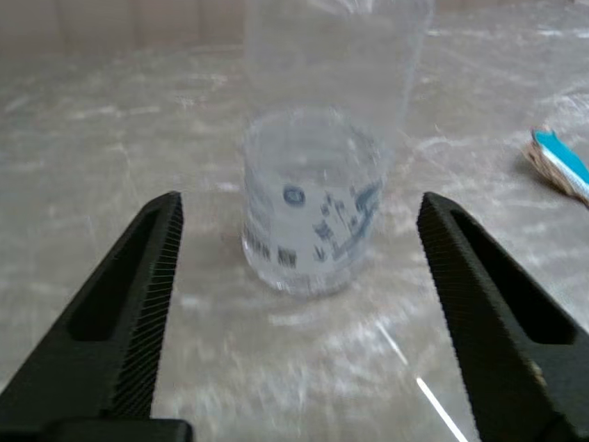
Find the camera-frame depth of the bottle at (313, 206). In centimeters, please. About 19.4 cm
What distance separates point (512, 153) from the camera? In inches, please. About 14.8 in
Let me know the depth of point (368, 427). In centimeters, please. About 19.4 cm
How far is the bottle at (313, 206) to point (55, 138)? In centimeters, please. About 26.8 cm
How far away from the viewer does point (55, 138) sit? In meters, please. About 0.358 m
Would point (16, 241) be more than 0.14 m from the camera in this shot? Yes
